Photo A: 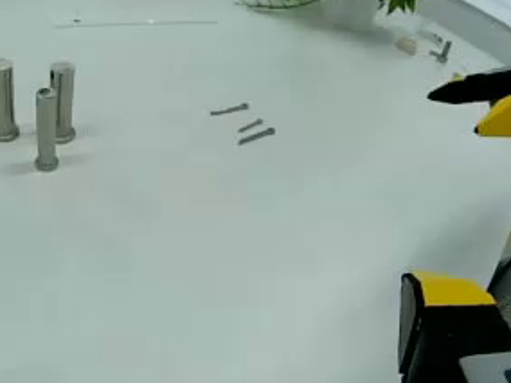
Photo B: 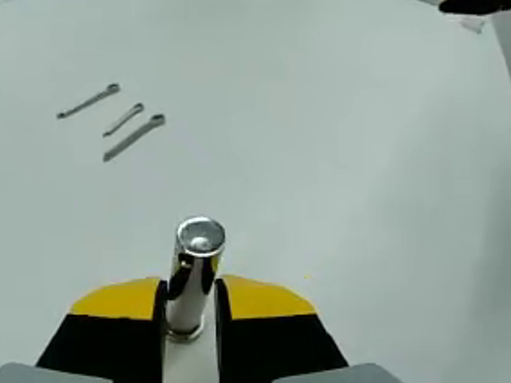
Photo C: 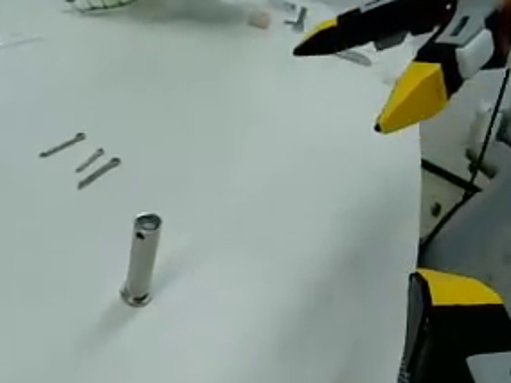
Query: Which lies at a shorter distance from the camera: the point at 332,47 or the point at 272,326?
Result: The point at 272,326.
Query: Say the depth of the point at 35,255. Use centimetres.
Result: 20.8 centimeters.
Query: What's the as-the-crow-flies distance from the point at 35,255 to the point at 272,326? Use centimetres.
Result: 15.5 centimeters.
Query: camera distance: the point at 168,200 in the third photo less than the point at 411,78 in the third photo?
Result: No.
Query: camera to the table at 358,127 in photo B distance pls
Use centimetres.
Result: 27.4 centimeters.
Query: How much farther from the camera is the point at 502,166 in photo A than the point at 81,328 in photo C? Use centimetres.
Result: 27.9 centimeters.
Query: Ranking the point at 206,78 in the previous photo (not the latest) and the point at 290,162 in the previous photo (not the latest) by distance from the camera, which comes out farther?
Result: The point at 206,78 in the previous photo (not the latest).
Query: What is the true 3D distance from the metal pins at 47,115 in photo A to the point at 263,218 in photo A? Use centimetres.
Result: 17.6 centimeters.
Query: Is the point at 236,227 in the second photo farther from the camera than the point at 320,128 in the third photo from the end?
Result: No.
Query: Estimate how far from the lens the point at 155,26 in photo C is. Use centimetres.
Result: 66.5 centimeters.
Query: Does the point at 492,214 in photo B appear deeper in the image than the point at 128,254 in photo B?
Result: Yes.
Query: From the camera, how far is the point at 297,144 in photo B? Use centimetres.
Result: 24.4 centimeters.
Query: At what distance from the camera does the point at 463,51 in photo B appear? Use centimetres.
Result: 48.7 centimeters.
